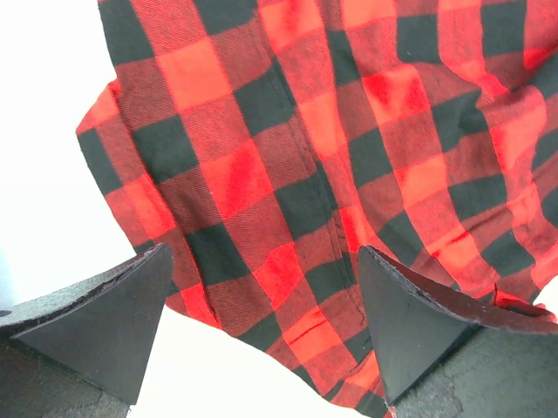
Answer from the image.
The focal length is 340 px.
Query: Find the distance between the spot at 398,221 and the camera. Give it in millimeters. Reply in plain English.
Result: Judging by eye, the spot at 398,221 is 289 millimetres from the camera.
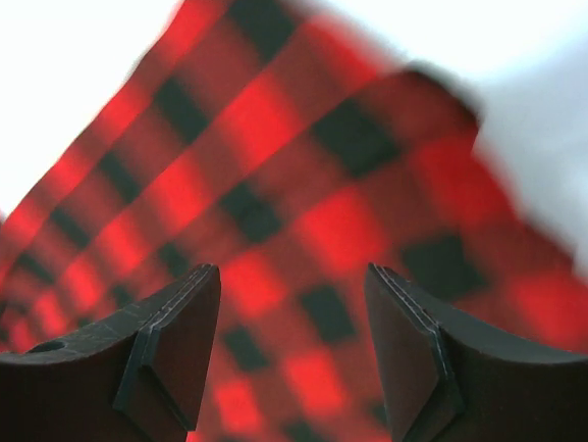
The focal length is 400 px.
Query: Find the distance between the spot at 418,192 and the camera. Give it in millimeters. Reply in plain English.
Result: Judging by eye, the spot at 418,192 is 201 millimetres from the camera.
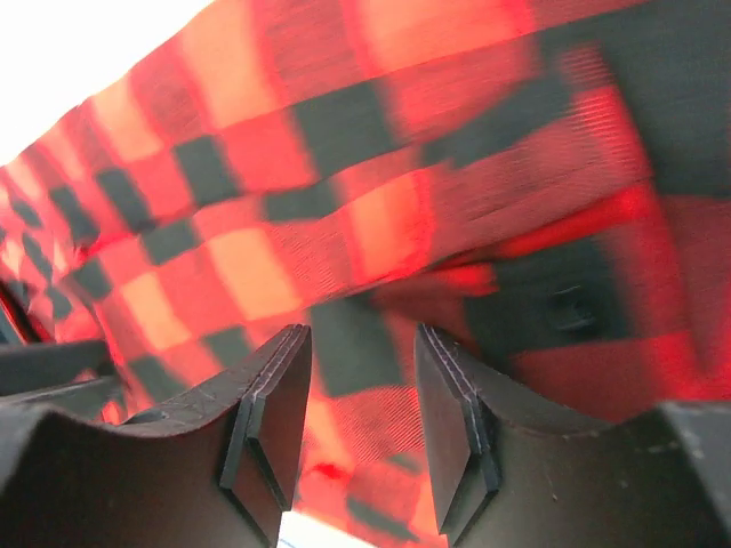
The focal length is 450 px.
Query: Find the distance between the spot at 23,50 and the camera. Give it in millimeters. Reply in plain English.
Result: Judging by eye, the spot at 23,50 is 232 millimetres from the camera.
